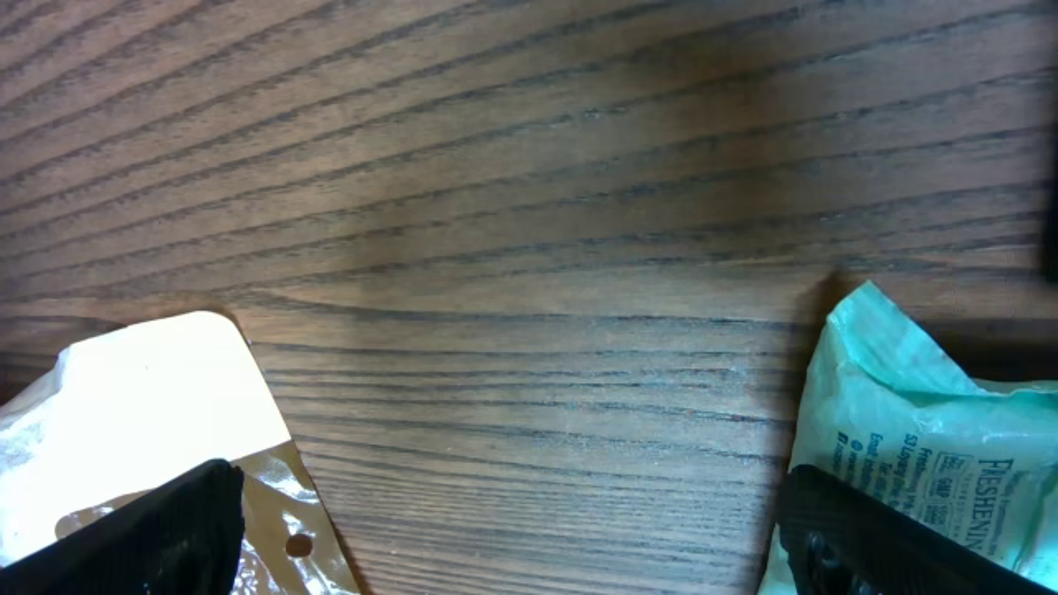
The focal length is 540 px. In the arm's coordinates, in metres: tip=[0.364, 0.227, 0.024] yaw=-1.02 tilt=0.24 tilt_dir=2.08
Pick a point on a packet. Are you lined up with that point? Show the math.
Packet: pixel (938, 438)
Going straight down, the gripper lands at: (556, 395)
Offset right in the picture ≈ 0.066 m
Offset up in the picture ≈ 0.014 m, after correcting for the viewing angle (in raw pixels, the point is below the landing spot)
Picture right, in the arm's axes = (cos(yaw), sin(yaw)) = (cos(-1.02), sin(-1.02)) = (0.523, -0.852)
Picture up, in the arm's axes = (-sin(yaw), cos(yaw)) = (0.852, 0.523)
Move = offset right * picture right + offset up * picture up = 0.066 * (0.523, -0.852) + 0.014 * (0.852, 0.523) = (0.046, -0.049) m
Target = tip + move = (0.364, 0.227) + (0.046, -0.049) = (0.410, 0.178) m
Length of the move = sqrt(0.046^2 + (-0.049)^2) = 0.067 m
Lined up (within 0.02 m)? 0.067 >= 0.02, so no
